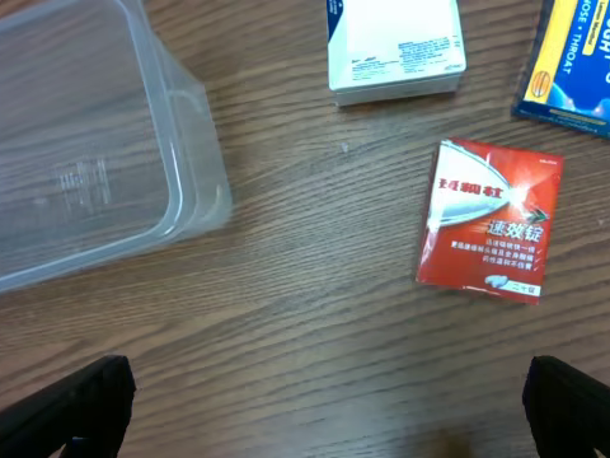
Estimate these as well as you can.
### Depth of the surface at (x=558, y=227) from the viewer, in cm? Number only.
26

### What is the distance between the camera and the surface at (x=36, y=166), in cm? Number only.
33

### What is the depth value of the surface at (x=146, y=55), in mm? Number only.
205

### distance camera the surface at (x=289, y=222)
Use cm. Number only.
29

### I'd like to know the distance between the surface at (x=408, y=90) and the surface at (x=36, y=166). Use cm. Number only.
29

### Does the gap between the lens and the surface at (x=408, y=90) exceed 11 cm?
yes

